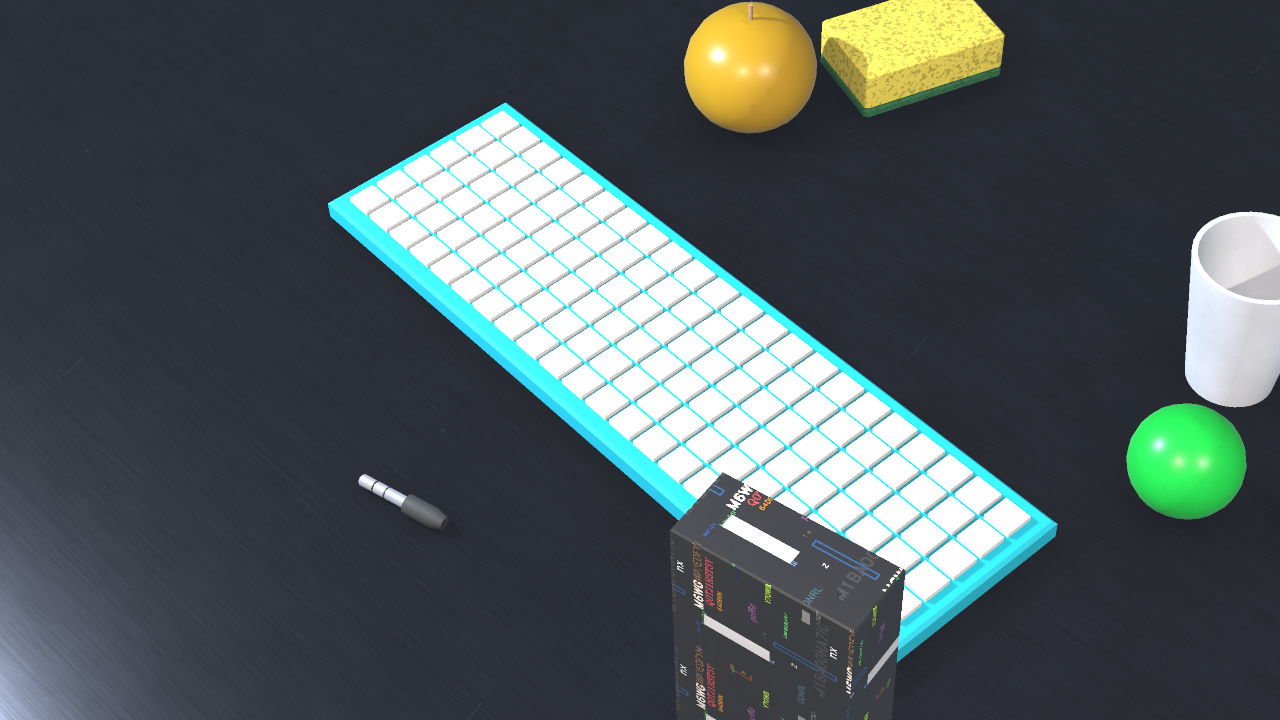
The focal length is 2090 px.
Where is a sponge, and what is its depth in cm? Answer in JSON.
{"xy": [910, 51], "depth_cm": 123.8}
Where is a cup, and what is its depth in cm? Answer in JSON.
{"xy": [1229, 321], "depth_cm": 103.2}
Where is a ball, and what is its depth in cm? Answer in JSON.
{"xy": [1186, 461], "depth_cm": 99.6}
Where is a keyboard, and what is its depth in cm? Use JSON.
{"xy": [681, 360], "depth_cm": 110.0}
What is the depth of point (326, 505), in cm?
106.0
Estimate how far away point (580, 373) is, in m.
1.092
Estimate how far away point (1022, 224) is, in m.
1.181
